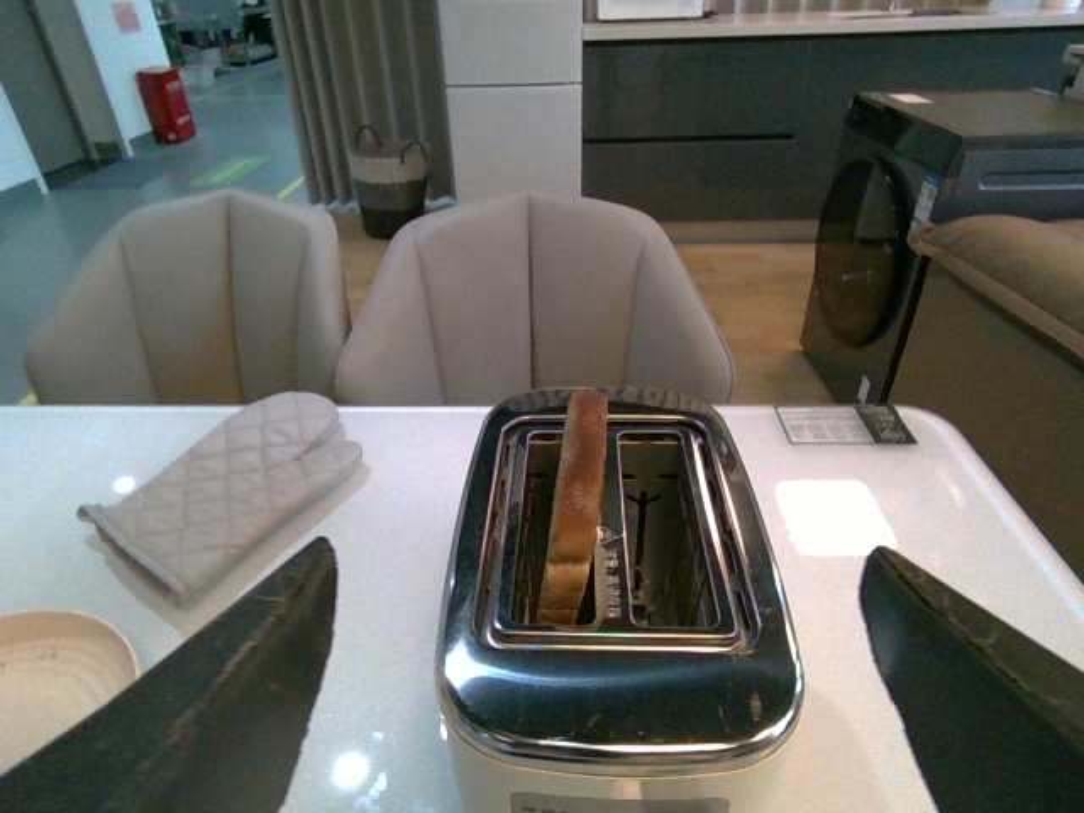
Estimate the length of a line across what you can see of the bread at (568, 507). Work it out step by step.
Actual size ≈ 2.1 cm
Opposite edges: (552, 505), (599, 512)
Apparent size = √((599 − 552)² + (512 − 505)²) = 48 px
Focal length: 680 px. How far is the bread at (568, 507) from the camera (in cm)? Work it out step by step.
Depth = focal length × actual size ÷ apparent size = 680 × 2.1 ÷ 48 = 29.8 cm
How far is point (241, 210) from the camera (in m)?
0.94
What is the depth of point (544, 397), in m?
0.43
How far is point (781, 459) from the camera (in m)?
0.68
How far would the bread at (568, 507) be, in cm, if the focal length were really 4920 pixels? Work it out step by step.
Depth = focal length × actual size ÷ apparent size = 4920 × 2.1 ÷ 48 = 215.2 cm
